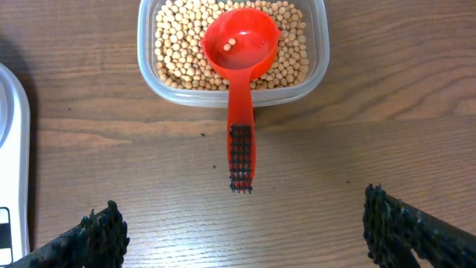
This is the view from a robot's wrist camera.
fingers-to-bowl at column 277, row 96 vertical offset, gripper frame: up 16 mm
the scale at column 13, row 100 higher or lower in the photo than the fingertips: higher
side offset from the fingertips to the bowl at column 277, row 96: right 33 mm
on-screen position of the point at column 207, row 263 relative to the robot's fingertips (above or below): below
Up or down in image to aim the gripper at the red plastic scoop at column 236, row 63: up
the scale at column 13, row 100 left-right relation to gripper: left
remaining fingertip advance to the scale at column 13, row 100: 152 mm
